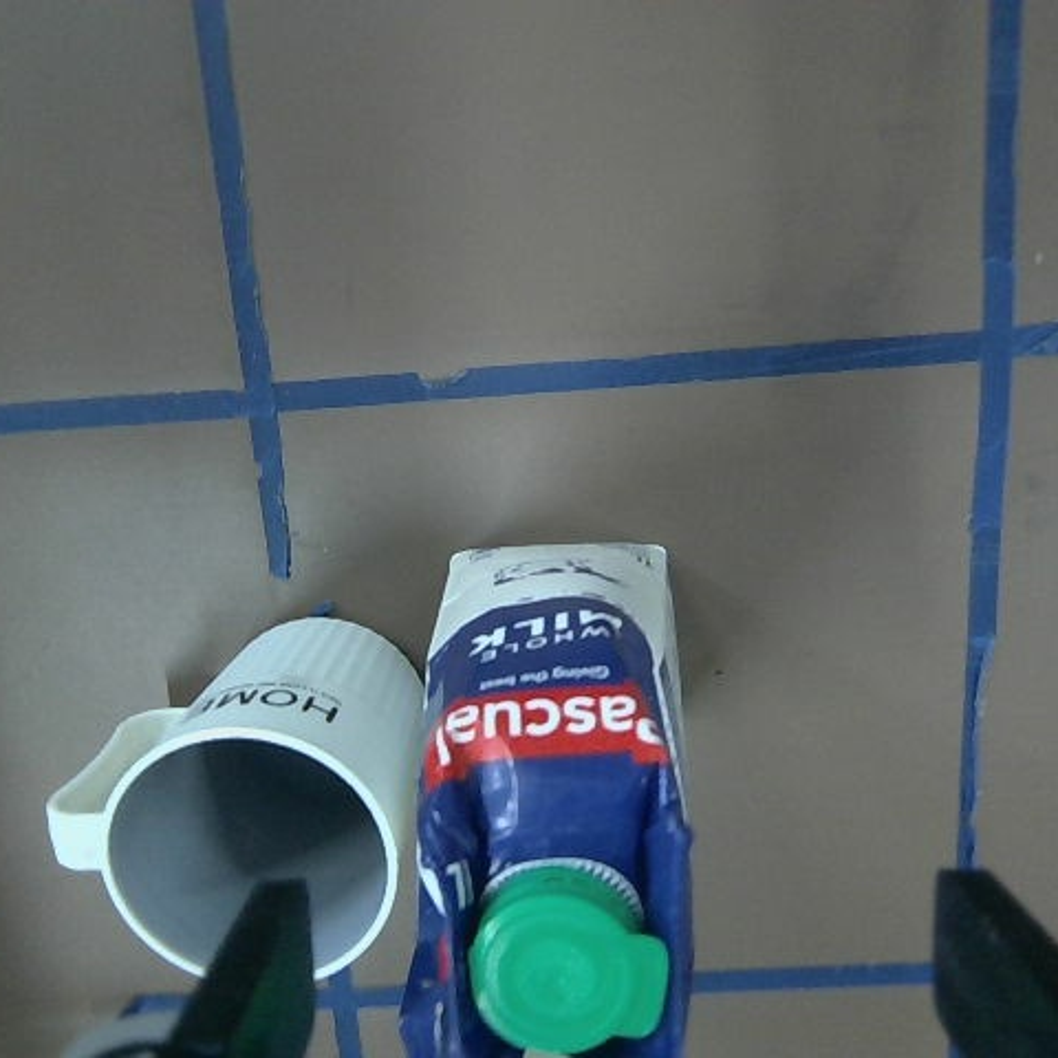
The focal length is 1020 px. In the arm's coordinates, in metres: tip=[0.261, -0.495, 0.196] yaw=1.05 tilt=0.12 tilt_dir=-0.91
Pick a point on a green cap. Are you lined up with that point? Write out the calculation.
Green cap: pixel (567, 975)
Going straight down, the gripper lands at: (612, 809)
Gap right in the image: about -0.009 m
Gap up in the image: about -0.023 m
Image right, in the arm's axes = (cos(yaw), sin(yaw)) = (cos(1.05), sin(1.05)) = (0.498, 0.867)
Image up, in the arm's axes = (-sin(yaw), cos(yaw)) = (-0.867, 0.498)
Move = gap right * image right + gap up * image up = -0.009 * (0.498, 0.867) + (-0.023) * (-0.867, 0.498) = (0.015, -0.019) m
Goal = tip + move = (0.261, -0.495) + (0.015, -0.019) = (0.276, -0.514) m
Distance to move = sqrt(0.015^2 + (-0.019)^2) = 0.024 m
Lined up (within 0.02 m)? 0.024 >= 0.02, so no
